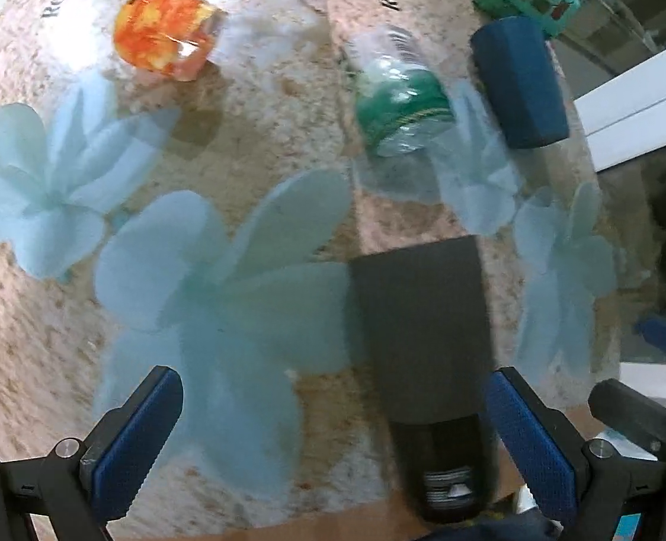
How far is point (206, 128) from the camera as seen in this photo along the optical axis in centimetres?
22.4

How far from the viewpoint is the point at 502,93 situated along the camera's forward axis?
28.2 centimetres

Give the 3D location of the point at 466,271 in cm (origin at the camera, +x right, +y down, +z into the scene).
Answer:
(7.1, 0.1, 18.3)

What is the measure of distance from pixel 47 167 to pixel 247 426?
22.3 centimetres

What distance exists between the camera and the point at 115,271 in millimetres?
198

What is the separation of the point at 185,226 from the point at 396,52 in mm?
174

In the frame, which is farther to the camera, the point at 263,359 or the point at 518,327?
the point at 518,327

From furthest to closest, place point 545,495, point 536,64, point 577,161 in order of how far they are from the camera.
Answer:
point 577,161 > point 536,64 > point 545,495

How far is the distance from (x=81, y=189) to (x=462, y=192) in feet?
0.939

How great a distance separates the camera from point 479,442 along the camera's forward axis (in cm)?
18.8

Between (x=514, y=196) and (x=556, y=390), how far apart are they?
0.194 m

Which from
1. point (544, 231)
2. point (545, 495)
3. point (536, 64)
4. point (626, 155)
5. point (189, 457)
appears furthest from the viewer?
point (626, 155)

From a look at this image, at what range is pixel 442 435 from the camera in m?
0.189

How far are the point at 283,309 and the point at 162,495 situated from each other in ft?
0.511

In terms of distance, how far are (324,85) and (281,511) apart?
31.3 cm

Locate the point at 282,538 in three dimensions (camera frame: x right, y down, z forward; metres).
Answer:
(-0.038, 0.194, 0.209)

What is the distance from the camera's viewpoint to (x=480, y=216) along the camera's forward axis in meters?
0.284

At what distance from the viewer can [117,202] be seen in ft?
0.663

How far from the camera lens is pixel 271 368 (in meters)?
0.222

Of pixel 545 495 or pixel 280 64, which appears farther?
pixel 280 64

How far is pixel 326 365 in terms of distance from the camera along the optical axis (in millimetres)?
233

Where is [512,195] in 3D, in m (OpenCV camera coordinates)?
(0.164, -0.069, 0.299)

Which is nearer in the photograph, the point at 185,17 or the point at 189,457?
the point at 185,17
